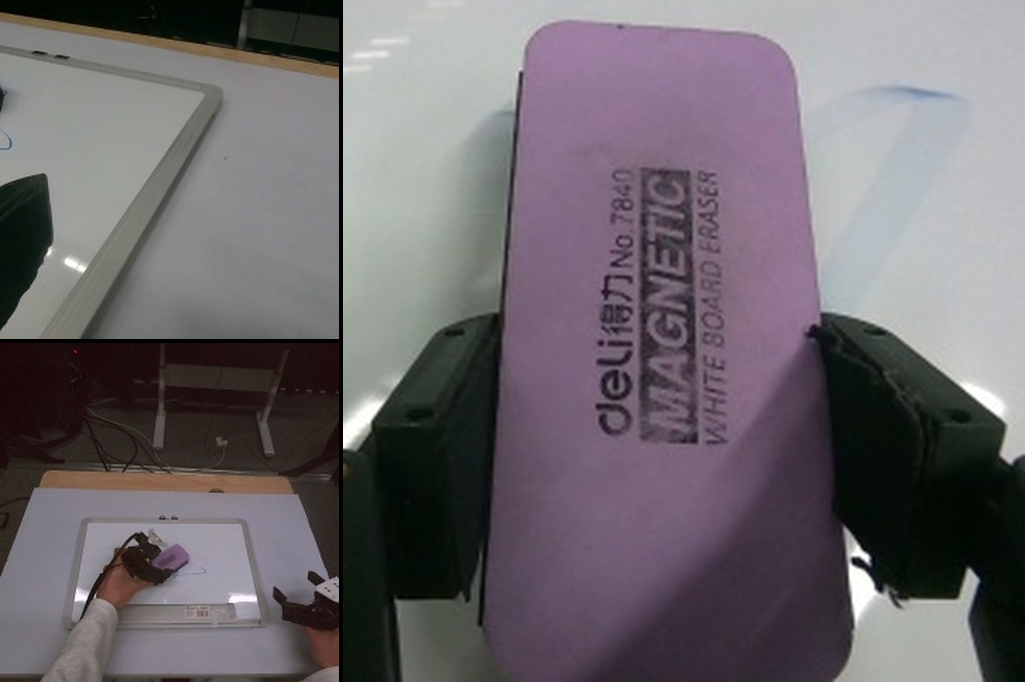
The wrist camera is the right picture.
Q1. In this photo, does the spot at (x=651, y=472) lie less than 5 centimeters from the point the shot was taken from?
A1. no

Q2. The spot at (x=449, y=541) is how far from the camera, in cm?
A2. 6.5 centimeters

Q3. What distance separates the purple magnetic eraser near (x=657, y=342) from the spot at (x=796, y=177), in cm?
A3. 3.6 centimeters

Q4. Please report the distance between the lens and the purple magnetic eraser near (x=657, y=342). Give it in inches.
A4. 3.3 inches

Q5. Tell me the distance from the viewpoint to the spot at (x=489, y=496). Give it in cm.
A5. 7.7 centimeters

